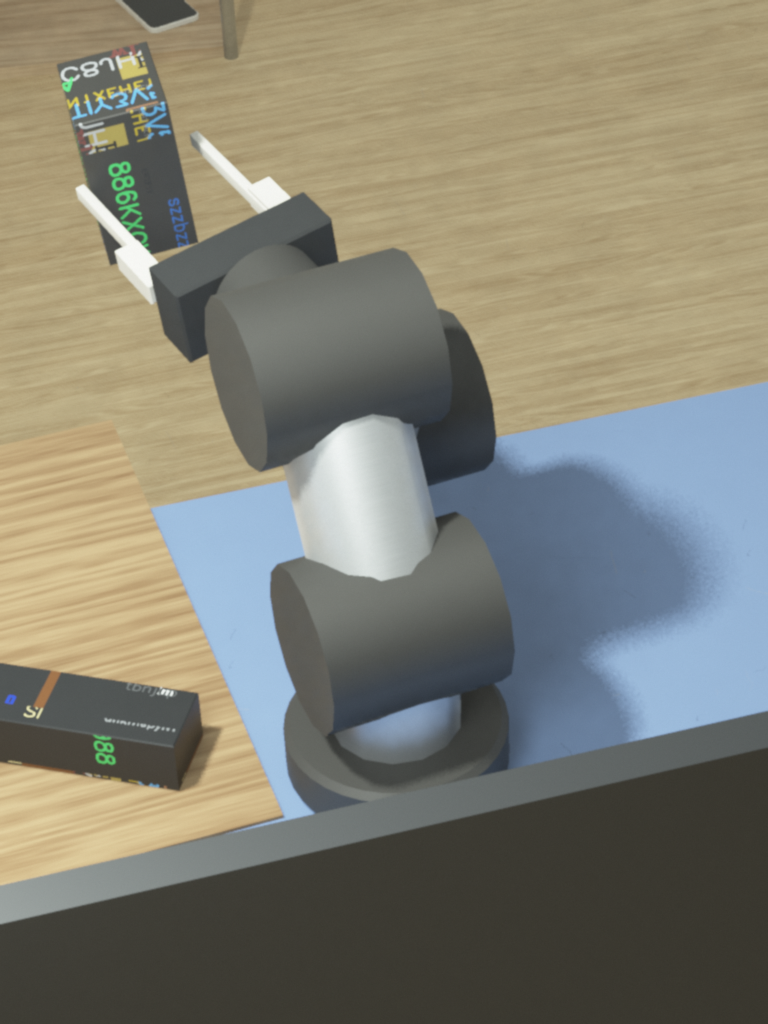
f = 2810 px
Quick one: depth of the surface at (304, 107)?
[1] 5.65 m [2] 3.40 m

2

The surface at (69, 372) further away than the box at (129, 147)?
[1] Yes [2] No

1

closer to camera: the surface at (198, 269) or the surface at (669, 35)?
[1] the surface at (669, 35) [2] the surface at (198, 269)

2

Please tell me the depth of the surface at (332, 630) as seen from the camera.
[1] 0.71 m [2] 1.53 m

2

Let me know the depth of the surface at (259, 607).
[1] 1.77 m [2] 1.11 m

1

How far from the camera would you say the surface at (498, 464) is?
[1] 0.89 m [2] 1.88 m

2

